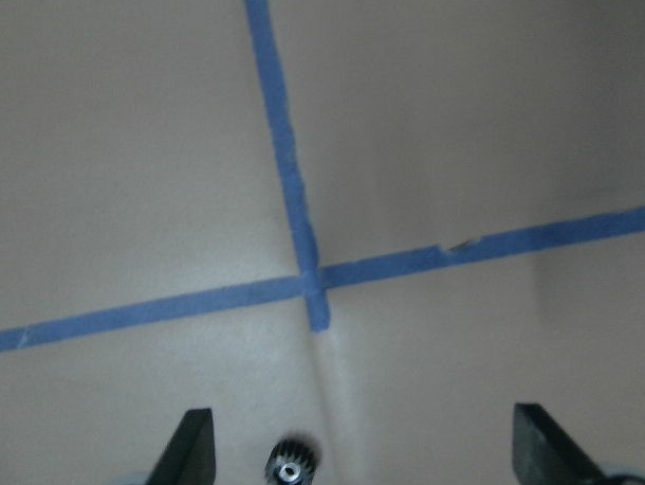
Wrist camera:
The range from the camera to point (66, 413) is 234 mm.
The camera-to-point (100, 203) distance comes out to 215 mm.
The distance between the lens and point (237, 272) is 213 mm.
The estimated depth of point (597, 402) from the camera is 206 mm.
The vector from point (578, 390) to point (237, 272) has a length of 153 mm.
